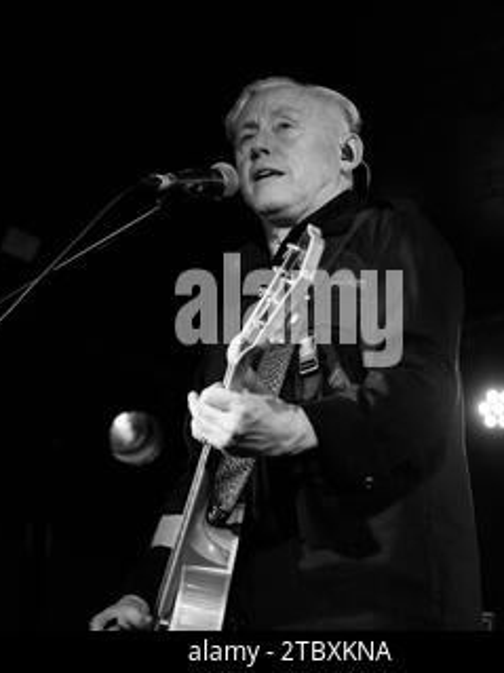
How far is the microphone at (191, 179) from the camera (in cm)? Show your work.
Edges: (146, 185), (235, 170)
Actual size across the line of sight: about 21.4 cm
Size in pixels = sqrt((235 - 146)^2 + (185 - 170)^2) = 90 px
Focal length: about 1070 px
Depth = focal length * actual size / size in pixels = 1070 * 21.4 / 90 = 254.4 cm
